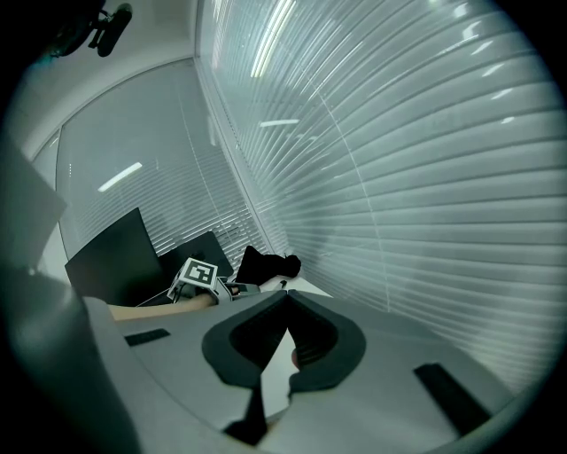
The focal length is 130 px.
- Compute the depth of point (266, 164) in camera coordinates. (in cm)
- around 39.9cm
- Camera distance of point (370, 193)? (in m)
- around 0.166m
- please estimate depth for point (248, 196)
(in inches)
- around 26.8in
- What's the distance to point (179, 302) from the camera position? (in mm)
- around 185mm
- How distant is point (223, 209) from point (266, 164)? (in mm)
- around 381mm
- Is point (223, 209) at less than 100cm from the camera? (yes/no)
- yes
